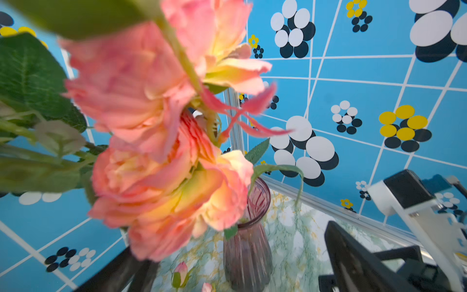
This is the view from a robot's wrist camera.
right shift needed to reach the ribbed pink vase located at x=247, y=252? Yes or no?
yes
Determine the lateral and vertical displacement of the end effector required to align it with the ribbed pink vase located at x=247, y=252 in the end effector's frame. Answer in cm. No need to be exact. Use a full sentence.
The alignment correction needed for the ribbed pink vase located at x=247, y=252 in gripper coordinates is 1 cm to the right and 22 cm down.
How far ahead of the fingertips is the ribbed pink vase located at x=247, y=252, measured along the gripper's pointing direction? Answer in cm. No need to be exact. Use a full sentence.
Along where the gripper points, the separation between its tips and the ribbed pink vase located at x=247, y=252 is 11 cm.
